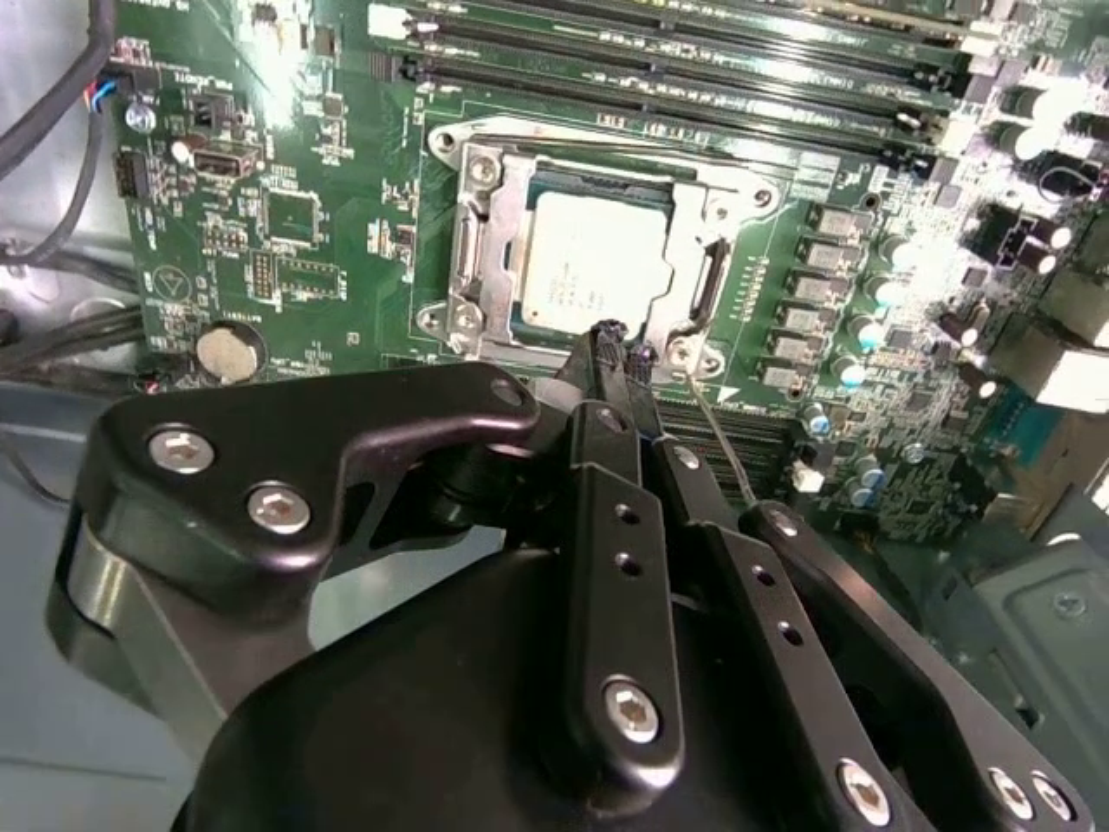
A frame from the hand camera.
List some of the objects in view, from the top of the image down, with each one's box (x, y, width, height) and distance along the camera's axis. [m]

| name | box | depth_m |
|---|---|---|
| green motherboard | [111, 0, 998, 539] | 0.205 |
| black RAM slot | [482, 0, 433, 81] | 0.180 |
| black RAM slot | [407, 59, 480, 100] | 0.188 |
| black cable | [40, 251, 99, 42] | 0.234 |
| silver cylindrical capacitor | [865, 276, 41, 31] | 0.208 |
| silver cylindrical capacitor | [849, 315, 36, 37] | 0.215 |
| silver cylindrical capacitor | [832, 354, 34, 34] | 0.222 |
| silver cylindrical capacitor | [801, 402, 29, 35] | 0.232 |
| silver cylindrical capacitor | [854, 454, 31, 35] | 0.242 |
| silver cylindrical capacitor | [844, 478, 31, 30] | 0.247 |

